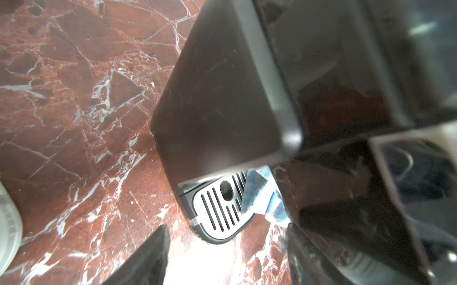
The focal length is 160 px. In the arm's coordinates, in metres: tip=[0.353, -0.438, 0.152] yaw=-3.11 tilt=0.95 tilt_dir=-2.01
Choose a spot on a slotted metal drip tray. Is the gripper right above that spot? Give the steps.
Slotted metal drip tray: at (221, 219)
Spot straight below the gripper: (170, 216)
Gap right in the image ≈ 0.061 m
Gap up in the image ≈ -0.004 m
Image right, in the arm's axes = (cos(yaw), sin(yaw)) = (cos(-3.11), sin(-3.11)) = (-1.000, -0.032)
Image up, in the arm's axes = (-sin(yaw), cos(yaw)) = (0.032, -1.000)
Move = gap right × image right + gap up × image up = 0.061 × (-1.000, -0.032) + (-0.004) × (0.032, -1.000) = (-0.061, 0.002) m
Goal = tip + move = (0.353, -0.438) + (-0.061, 0.002) = (0.292, -0.436) m
Length of the move = √((-0.061)² + 0.002²) = 0.061 m
Lined up (within 0.02 m)? 0.061 ≥ 0.02, so no
